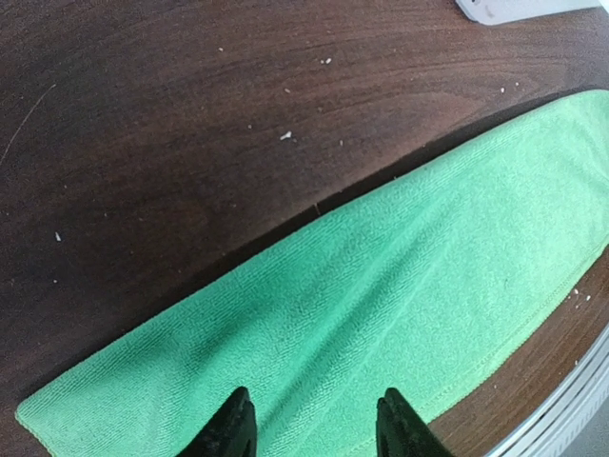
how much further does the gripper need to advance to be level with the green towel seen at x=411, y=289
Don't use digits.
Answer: seven centimetres
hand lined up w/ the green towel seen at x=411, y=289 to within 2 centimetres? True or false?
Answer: false
